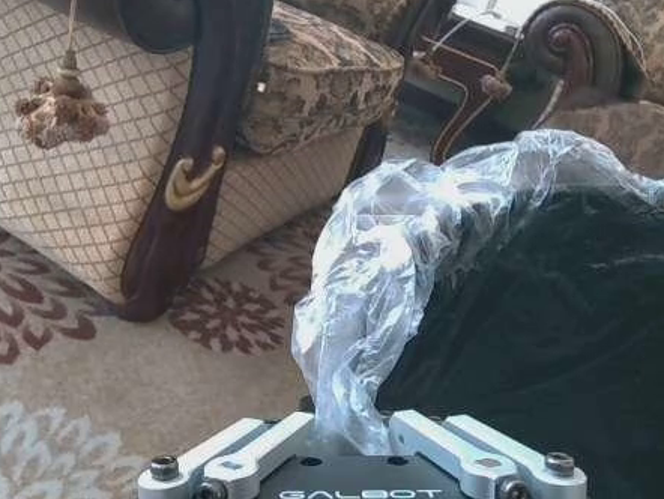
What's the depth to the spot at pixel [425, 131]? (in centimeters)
255.6 cm

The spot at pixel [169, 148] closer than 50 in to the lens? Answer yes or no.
Yes

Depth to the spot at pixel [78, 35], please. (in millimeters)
797 mm

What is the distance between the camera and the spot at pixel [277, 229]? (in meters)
1.387 m

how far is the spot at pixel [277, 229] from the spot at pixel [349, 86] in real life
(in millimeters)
422 mm

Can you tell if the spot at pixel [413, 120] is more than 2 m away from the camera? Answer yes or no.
Yes

